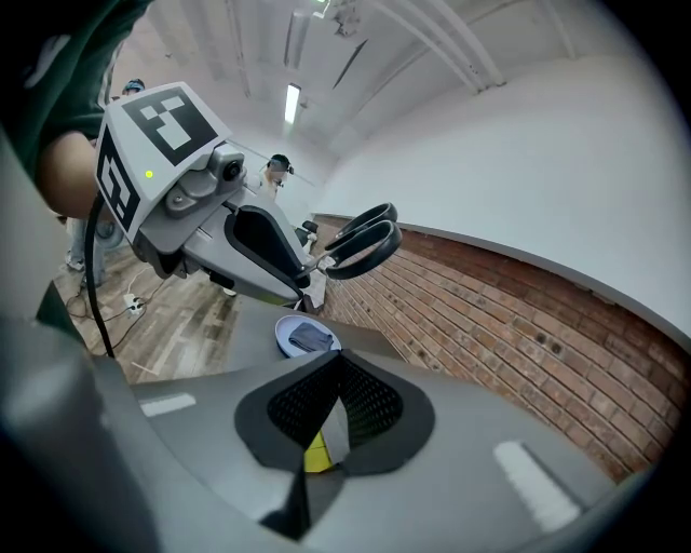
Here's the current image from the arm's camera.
Let me know the depth of point (254, 264). Measure in millimetres. No need to be exact. -> about 118 millimetres
what depth is the handles at (365, 243) at
Measure in millimetres. No need to be exact. -> about 104 millimetres
What's the camera depth reading for point (418, 188)? Measure in millimetres. No need to be exact. -> about 988 millimetres
